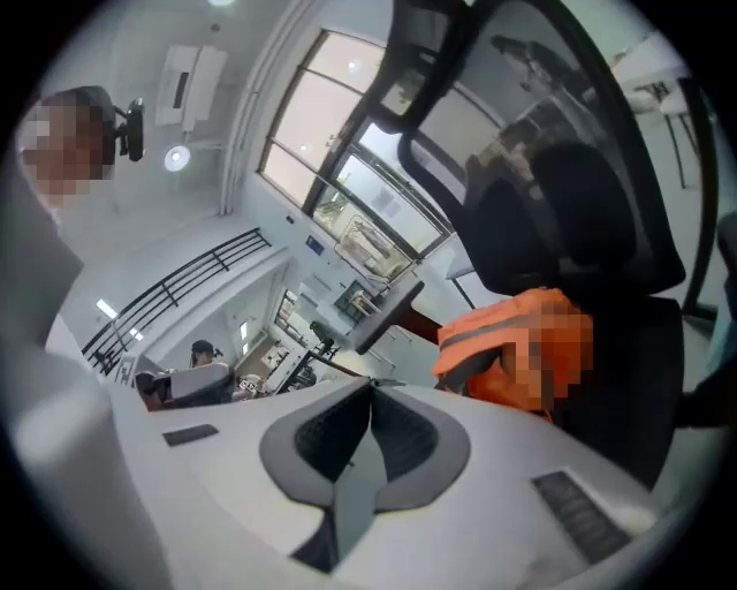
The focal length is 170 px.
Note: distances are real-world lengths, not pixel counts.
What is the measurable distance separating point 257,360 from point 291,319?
2.397 meters

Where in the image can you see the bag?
(513, 347)

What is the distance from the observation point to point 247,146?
272.7 cm

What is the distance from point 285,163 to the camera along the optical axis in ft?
10.228

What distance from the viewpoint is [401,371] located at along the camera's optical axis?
1398mm

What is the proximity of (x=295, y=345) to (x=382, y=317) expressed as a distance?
288.96 inches

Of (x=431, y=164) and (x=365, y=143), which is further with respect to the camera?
(x=365, y=143)

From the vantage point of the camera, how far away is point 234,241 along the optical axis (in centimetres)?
357.5

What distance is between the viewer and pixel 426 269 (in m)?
2.824

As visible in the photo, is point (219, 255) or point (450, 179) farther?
point (219, 255)

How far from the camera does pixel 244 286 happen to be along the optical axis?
3.128 metres

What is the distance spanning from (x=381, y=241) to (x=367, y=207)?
2.531 ft

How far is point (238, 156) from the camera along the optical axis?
2.742m

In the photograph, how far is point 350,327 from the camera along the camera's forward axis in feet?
13.684

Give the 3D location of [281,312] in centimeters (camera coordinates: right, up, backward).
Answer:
(-337.8, -81.5, -621.1)

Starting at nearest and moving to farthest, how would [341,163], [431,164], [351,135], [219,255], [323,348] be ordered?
[431,164] → [351,135] → [341,163] → [219,255] → [323,348]

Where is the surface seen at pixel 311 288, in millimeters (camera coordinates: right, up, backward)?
(-1432, 72, -4140)

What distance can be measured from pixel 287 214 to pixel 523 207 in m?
4.225
